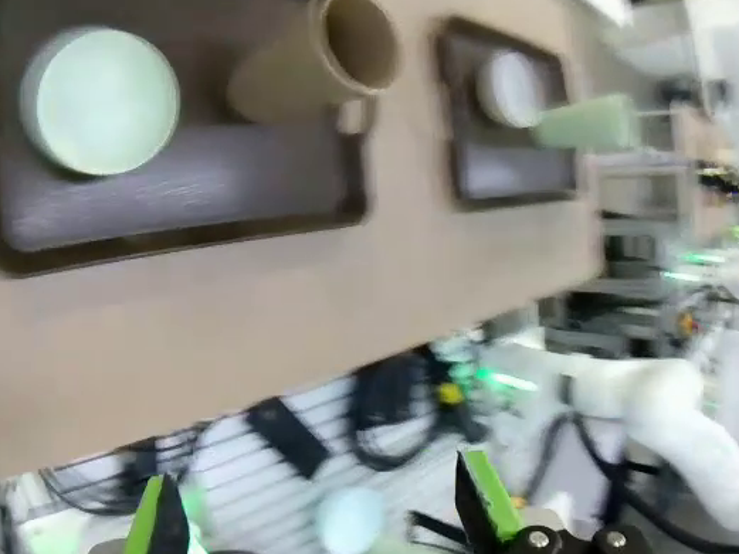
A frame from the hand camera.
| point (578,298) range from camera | 2.56 m |
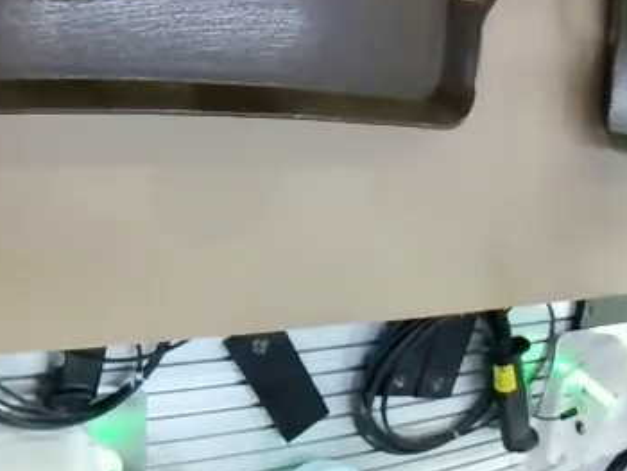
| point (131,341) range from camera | 0.43 m |
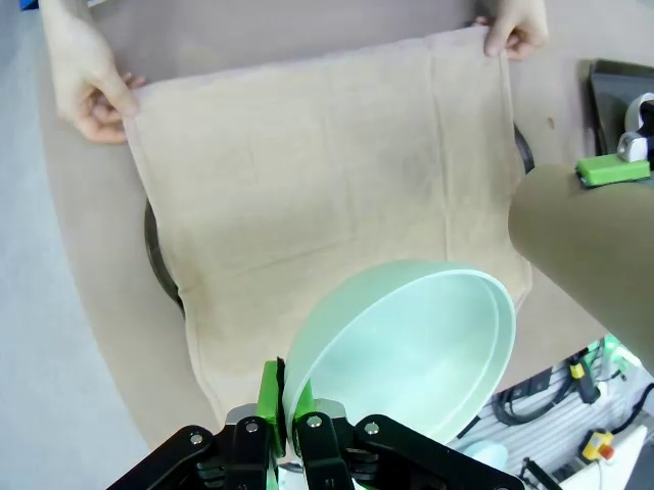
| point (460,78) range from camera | 0.36 m |
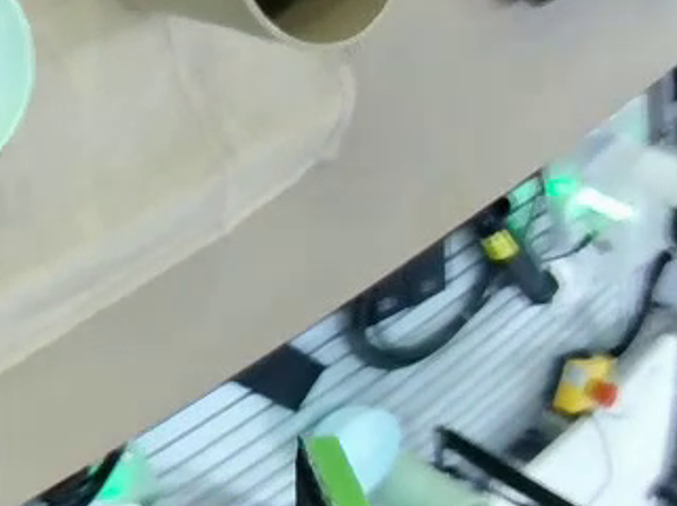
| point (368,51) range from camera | 0.53 m |
